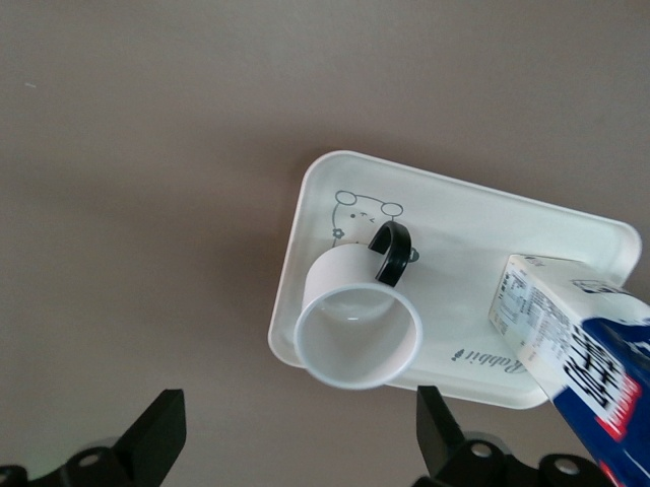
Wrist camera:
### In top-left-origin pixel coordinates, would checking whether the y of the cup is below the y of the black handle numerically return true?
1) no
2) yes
1) no

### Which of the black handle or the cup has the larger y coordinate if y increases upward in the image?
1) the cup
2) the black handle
2) the black handle

